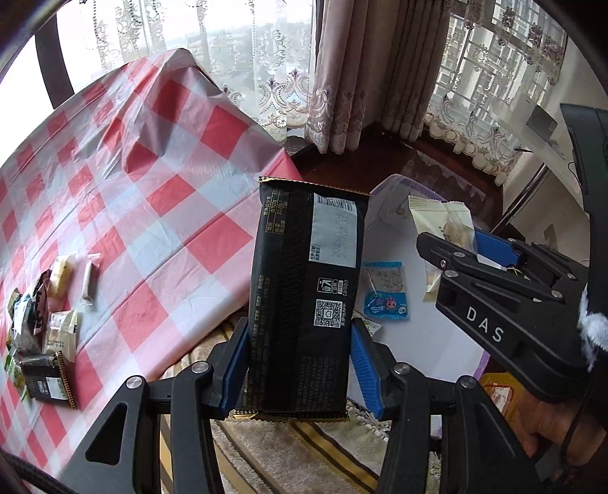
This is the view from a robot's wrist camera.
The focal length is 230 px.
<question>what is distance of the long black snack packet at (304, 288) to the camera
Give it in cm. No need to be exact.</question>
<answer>By my estimate, the long black snack packet at (304, 288) is 11 centimeters from the camera.</answer>
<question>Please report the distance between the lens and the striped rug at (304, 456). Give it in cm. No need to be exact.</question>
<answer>From where the picture was taken, the striped rug at (304, 456) is about 10 centimeters away.</answer>
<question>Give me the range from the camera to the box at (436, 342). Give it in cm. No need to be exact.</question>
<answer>From where the picture was taken, the box at (436, 342) is about 32 centimeters away.</answer>
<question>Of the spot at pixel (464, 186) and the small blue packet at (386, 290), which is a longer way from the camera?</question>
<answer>Comparing the spot at pixel (464, 186) with the small blue packet at (386, 290), the object at greater depth is the spot at pixel (464, 186).</answer>
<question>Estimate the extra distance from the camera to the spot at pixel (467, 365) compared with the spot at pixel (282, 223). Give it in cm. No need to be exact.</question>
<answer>The distance from the camera to the spot at pixel (467, 365) exceeds that to the spot at pixel (282, 223) by 12 centimeters.</answer>
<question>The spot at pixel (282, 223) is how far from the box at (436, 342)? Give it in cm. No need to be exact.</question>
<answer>A string stretched from the box at (436, 342) to the spot at pixel (282, 223) would measure 34 centimeters.</answer>
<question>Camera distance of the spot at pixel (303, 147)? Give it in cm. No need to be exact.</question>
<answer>By my estimate, the spot at pixel (303, 147) is 113 centimeters from the camera.</answer>
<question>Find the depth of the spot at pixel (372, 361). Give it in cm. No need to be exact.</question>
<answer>The distance from the camera to the spot at pixel (372, 361) is 8 centimeters.</answer>
